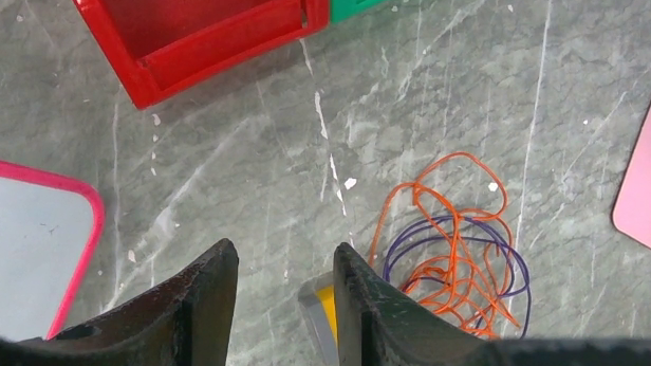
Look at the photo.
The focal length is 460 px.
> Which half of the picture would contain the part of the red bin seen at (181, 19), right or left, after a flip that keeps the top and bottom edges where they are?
right
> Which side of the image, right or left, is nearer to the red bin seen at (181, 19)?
left
